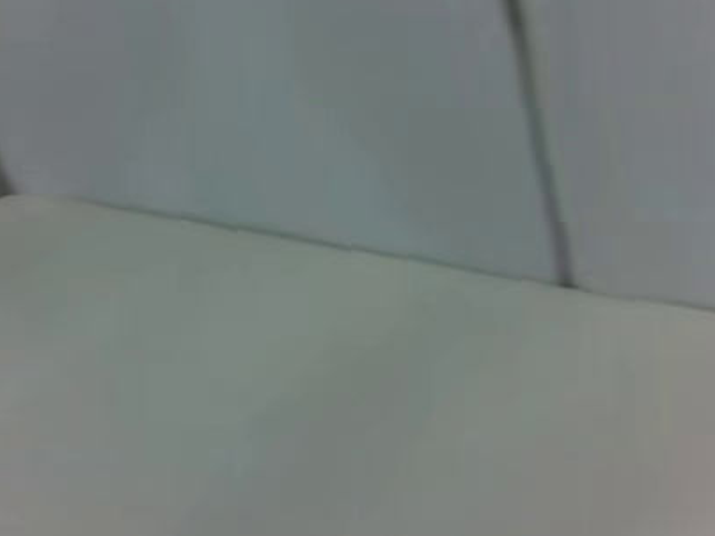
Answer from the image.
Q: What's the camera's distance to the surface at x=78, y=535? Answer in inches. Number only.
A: 14.7
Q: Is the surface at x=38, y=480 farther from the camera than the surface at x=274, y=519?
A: Yep.
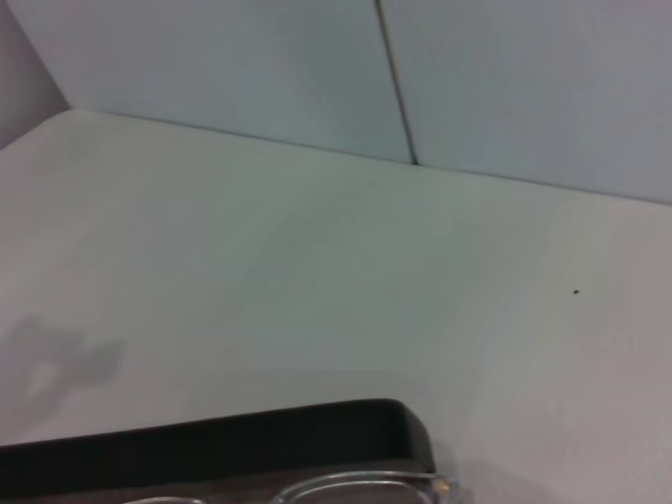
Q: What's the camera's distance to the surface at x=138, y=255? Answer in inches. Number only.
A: 16.1
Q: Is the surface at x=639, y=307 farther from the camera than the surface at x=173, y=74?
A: Nope.
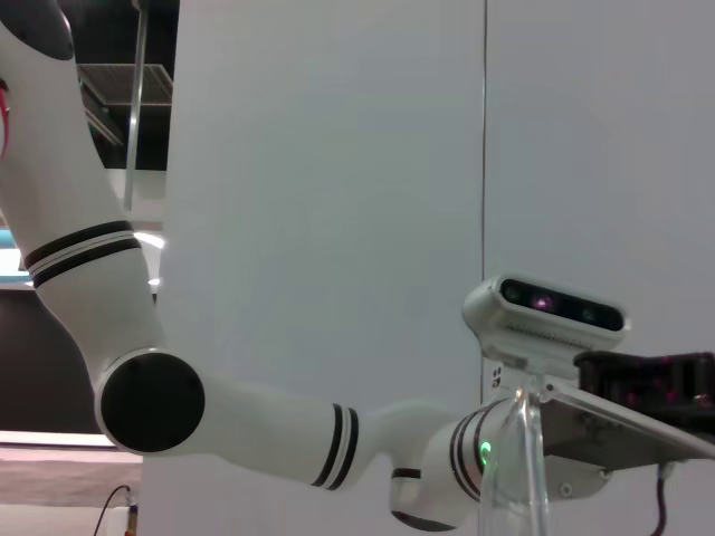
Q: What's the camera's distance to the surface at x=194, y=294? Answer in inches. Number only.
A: 31.4
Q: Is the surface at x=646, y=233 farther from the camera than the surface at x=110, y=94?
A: Nope.
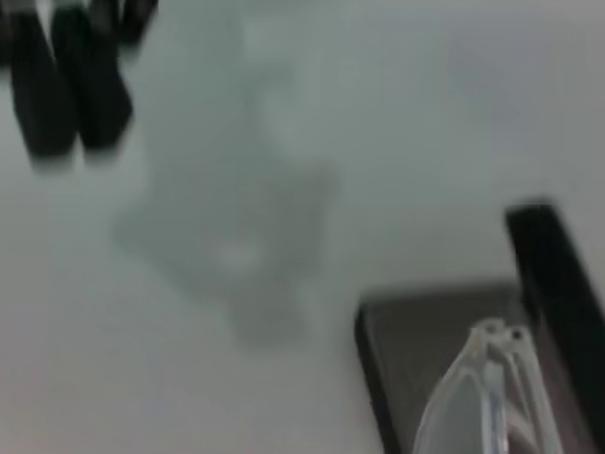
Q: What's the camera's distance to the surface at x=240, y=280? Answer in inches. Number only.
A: 14.2
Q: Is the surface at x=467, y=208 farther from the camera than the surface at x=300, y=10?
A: Nope.
